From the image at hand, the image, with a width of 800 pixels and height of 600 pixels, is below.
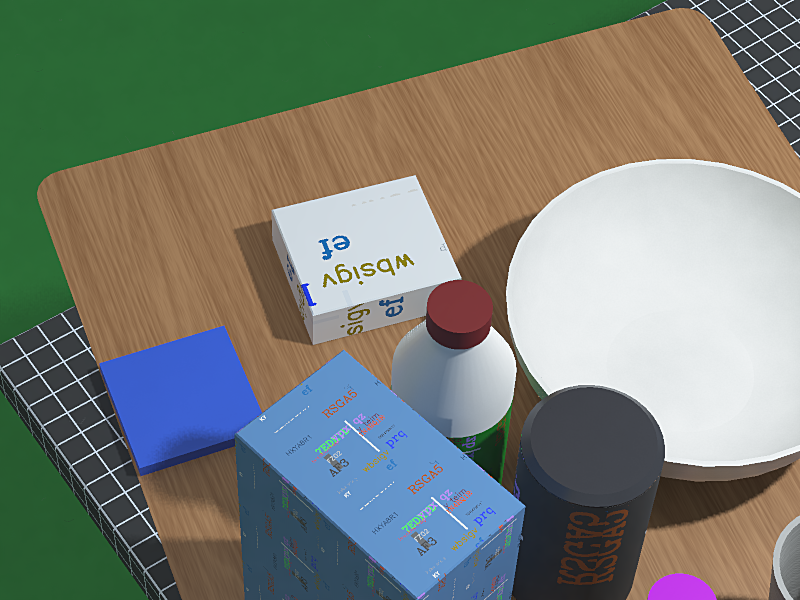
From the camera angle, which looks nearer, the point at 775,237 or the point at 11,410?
the point at 775,237

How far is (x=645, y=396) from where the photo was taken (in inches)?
42.56

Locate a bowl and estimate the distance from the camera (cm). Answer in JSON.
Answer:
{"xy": [672, 307], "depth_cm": 111.7}

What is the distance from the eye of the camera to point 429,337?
3.057 ft

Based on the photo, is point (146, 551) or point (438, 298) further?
point (146, 551)

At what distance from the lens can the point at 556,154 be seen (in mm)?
1186

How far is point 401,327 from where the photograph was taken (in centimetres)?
110.8

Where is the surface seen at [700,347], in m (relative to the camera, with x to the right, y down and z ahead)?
(0.163, 0.026, 1.101)

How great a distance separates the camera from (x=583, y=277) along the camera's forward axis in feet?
3.639

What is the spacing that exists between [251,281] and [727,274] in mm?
263

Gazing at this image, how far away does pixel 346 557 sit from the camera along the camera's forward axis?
0.850m

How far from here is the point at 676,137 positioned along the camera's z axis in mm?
1197

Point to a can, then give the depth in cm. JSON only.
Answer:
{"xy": [585, 493], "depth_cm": 90.6}

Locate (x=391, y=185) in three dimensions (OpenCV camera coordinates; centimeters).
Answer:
(-0.5, -6.4, 113.1)

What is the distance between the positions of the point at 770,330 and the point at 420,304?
0.191 m

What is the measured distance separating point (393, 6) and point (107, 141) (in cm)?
40.1

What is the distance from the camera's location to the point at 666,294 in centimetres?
112.0
